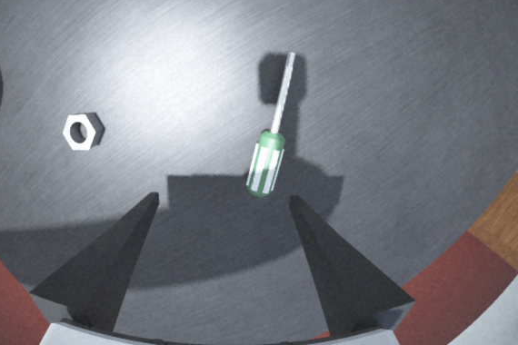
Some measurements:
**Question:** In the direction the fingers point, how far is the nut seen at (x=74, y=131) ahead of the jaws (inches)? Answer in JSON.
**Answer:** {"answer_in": 1.0}

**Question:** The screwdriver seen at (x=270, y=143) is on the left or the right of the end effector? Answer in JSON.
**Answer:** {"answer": "right"}

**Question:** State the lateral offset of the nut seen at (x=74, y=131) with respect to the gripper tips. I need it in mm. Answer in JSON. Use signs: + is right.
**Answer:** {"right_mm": -115}

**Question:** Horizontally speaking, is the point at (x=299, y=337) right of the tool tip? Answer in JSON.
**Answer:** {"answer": true}

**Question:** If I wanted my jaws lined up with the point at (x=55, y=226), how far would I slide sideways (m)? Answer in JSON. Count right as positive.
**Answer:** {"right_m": -0.165}

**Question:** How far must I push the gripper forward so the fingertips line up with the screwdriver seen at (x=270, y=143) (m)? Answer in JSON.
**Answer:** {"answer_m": 0.017}

